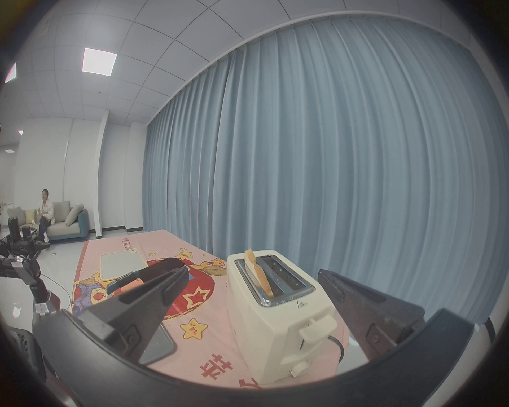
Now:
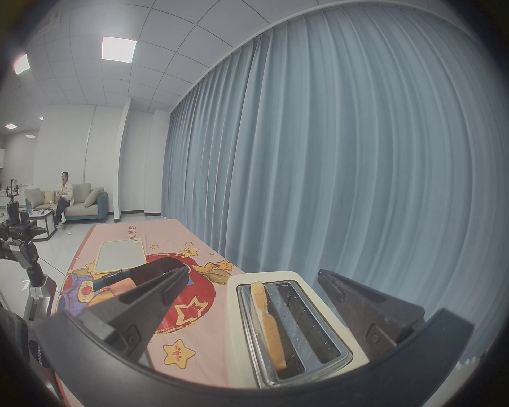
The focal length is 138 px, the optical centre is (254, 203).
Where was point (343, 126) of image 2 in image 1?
[309, 136]
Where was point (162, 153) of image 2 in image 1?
[141, 166]
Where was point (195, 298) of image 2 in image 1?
[198, 288]
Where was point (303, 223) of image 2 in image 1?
[281, 222]
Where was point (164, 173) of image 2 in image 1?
[143, 186]
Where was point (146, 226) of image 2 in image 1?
[139, 238]
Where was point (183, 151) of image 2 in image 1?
[163, 163]
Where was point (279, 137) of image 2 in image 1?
[254, 148]
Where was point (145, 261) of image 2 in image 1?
[147, 265]
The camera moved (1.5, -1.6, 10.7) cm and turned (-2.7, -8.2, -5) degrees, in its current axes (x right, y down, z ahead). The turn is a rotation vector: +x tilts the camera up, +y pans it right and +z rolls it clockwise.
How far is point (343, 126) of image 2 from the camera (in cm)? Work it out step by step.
In image 1: (309, 136)
Lens distortion: too large to triangulate
Depth by eye ≈ 60.5 cm
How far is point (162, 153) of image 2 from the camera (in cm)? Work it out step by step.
In image 1: (141, 166)
Lens distortion: too large to triangulate
Depth by eye ≈ 313.1 cm
